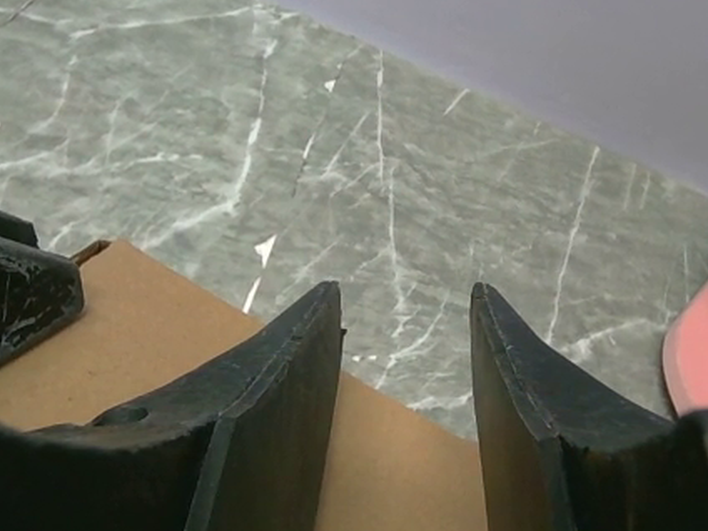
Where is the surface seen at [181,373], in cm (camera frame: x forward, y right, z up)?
(15.2, -3.8, -2.3)

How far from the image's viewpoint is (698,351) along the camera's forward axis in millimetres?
457

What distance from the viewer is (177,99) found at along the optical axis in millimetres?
479

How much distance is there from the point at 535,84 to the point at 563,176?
106 mm

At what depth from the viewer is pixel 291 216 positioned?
17.52 inches

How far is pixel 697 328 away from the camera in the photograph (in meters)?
0.474

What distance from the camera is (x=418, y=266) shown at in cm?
45.6

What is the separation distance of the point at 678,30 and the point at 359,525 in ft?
1.887

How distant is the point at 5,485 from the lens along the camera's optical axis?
43mm

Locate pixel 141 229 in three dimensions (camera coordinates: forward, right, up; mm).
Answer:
(400, -124, 22)

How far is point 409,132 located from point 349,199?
4.32 inches

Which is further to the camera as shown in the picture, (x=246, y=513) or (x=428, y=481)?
(x=428, y=481)

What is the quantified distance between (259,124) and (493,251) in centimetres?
19.9

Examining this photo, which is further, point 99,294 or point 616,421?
point 99,294

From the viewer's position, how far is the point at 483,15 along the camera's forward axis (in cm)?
59.1

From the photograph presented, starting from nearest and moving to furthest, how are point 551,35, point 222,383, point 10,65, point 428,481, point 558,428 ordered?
point 558,428 < point 222,383 < point 428,481 < point 10,65 < point 551,35

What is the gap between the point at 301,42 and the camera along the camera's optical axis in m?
0.576

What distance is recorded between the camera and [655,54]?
580 mm

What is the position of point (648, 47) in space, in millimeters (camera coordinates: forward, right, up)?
(577, 276, 204)

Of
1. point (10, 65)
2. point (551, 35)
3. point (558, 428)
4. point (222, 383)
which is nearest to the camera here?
point (558, 428)

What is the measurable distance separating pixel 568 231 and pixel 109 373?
461 millimetres

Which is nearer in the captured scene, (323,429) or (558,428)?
(558,428)

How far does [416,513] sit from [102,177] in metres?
0.329
